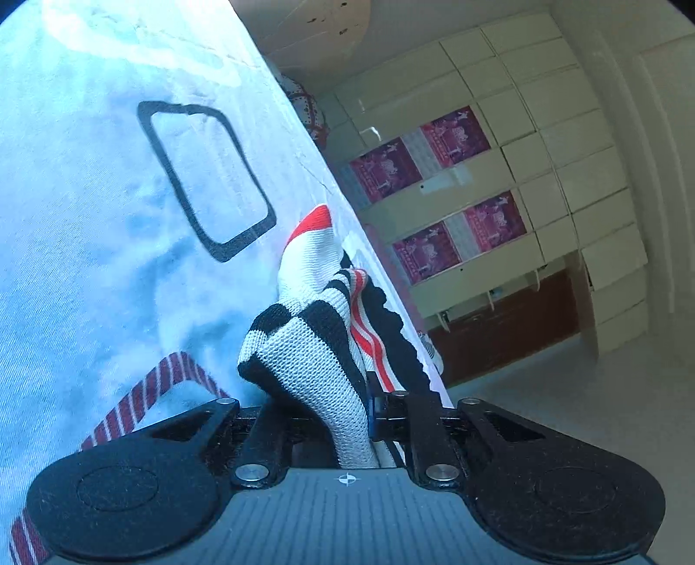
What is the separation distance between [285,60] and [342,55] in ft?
1.43

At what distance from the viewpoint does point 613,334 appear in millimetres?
2518

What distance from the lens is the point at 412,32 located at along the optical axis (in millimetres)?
1605

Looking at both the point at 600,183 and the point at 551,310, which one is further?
the point at 551,310

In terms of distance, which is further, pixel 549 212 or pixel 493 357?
pixel 493 357

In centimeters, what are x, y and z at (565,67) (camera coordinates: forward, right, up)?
(167.6, 179.1, 191.0)

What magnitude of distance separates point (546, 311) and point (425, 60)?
2.71 m

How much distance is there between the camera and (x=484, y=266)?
8.363ft

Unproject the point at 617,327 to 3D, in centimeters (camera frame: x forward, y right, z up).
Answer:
(248.1, 278.5, -27.2)

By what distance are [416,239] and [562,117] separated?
1666 millimetres

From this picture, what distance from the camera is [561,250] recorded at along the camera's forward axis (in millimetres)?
2341

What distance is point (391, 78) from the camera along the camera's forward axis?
2.05m

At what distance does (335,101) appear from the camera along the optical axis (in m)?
2.20

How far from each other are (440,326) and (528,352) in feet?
3.90

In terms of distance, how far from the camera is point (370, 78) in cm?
207.5

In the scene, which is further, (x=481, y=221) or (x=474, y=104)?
(x=481, y=221)

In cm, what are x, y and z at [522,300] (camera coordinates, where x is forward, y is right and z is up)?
(303.9, 181.8, 0.4)

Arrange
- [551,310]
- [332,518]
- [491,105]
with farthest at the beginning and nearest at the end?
[551,310] > [491,105] > [332,518]

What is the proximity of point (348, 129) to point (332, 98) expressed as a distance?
0.964 feet

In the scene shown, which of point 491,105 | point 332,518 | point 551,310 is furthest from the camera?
point 551,310

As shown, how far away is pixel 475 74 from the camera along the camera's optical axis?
1.91 m

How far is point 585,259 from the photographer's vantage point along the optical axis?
2313 millimetres

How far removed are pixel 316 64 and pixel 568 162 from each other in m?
2.06
